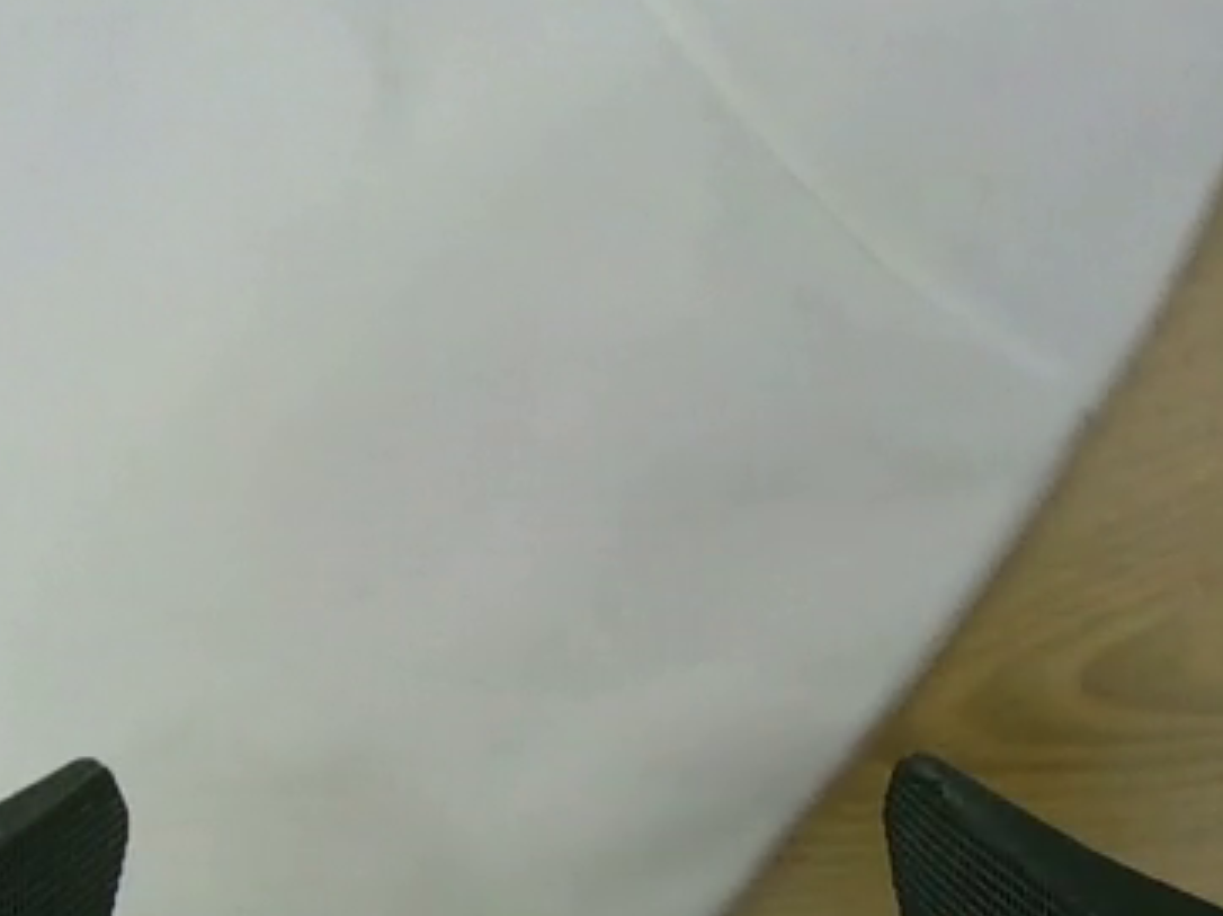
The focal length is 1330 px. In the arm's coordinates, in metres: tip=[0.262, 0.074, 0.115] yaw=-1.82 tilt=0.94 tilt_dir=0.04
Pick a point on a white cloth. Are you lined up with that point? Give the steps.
White cloth: pixel (400, 322)
Spot straight below the gripper: (719, 727)
Gap right in the image ≈ -0.063 m
Gap up in the image ≈ 0.080 m
Image right, in the arm's axes = (cos(yaw), sin(yaw)) = (cos(-1.82), sin(-1.82)) = (-0.247, -0.969)
Image up, in the arm's axes = (-sin(yaw), cos(yaw)) = (0.969, -0.247)
Move = gap right · image right + gap up · image up = -0.063 · (-0.247, -0.969) + 0.080 · (0.969, -0.247) = (0.093, 0.041) m
Goal = tip + move = (0.262, 0.074) + (0.093, 0.041) = (0.355, 0.115) m
Length of the move = √(0.093² + 0.041²) = 0.102 m
Lined up (within 0.02 m)? 0.102 ≥ 0.02, so no
